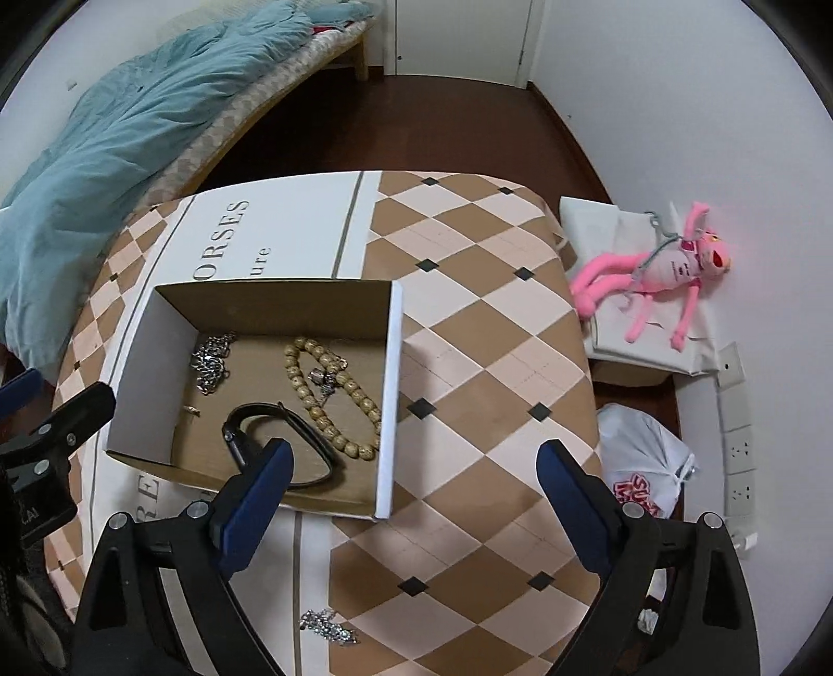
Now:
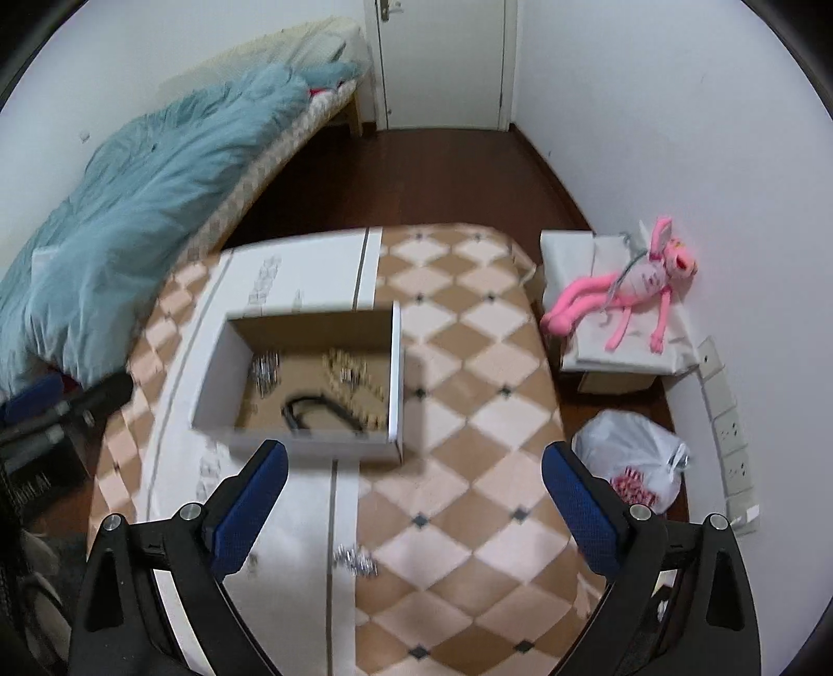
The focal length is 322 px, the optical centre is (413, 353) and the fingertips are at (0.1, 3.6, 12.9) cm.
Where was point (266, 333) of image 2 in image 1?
[215, 304]
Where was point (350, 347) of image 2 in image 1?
[329, 333]
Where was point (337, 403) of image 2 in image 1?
[303, 418]
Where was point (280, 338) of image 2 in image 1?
[234, 313]
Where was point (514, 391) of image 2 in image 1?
[549, 412]
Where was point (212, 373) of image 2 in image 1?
[133, 361]
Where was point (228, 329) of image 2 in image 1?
[157, 300]
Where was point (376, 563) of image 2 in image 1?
[354, 631]
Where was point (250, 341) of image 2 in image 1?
[192, 315]
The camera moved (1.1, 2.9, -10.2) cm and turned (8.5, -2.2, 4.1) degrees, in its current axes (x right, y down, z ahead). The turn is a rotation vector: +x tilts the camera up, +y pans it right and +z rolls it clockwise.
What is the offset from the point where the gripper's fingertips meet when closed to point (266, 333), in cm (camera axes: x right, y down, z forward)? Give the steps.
In image 1: (215, 304)
Lens distortion: too large to triangulate
Depth by eye ≈ 30.5 cm
Right of the camera ≈ -15.1 cm
Down from the camera ≈ -2.1 cm
From the fingertips = (right, down, depth) − fingertips = (-15.1, -2.1, 30.5) − (0.1, 3.6, 12.9) = (-15.2, -5.7, 17.6) cm
Between the fingers? no
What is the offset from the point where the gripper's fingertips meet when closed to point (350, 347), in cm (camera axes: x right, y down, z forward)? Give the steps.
In image 1: (329, 333)
Lens distortion: small
Without the rotation = (329, 333) rotated by (-8.5, 2.2, -4.1) degrees = (342, 386)
Shift in y = 386 − 347 = 39 px
Pixels from centre = 386 − 353 = 33 px
Depth = (focal length × move down − pixels from centre × move ahead) / shift = (322 × 2.9 − 33 × (-10.2)) / 39 = (933.8 − (-336.6)) / 39 = 1270.4 / 39 = 32.6 cm
Right of the camera ≈ -6.5 cm
Down from the camera ≈ -0.7 cm
From the fingertips = (right, down, depth) − fingertips = (-6.5, -0.7, 32.6) − (0.1, 3.6, 12.9) = (-6.6, -4.3, 19.7) cm
Between the fingers? no
